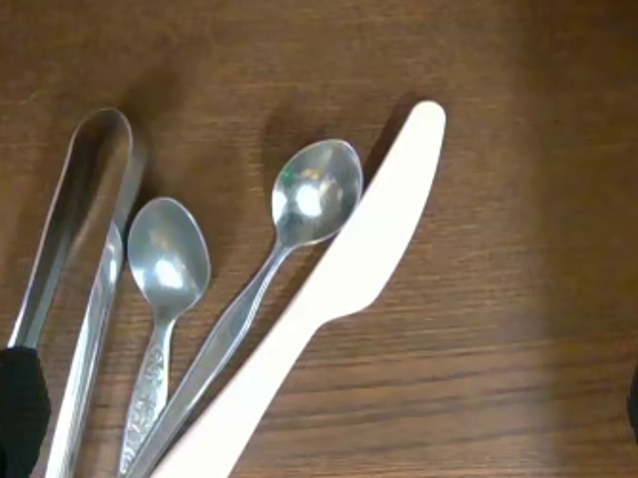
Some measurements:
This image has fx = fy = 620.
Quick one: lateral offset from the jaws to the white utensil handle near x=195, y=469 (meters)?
My estimate is 0.048 m left.
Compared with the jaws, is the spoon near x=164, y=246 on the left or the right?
I'm going with left.
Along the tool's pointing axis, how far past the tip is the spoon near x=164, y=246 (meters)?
Around 0.092 m forward.
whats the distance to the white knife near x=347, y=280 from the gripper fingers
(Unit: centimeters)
Roughly 11.3 cm.
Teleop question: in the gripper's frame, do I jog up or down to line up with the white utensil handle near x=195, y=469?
It's down in the gripper's frame.
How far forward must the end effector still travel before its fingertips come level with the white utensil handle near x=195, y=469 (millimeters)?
Looks like 66 mm.
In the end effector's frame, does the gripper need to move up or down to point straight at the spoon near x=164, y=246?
Move down.
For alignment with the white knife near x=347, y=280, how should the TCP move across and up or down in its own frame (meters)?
Shift 0.003 m right and 0.056 m down.
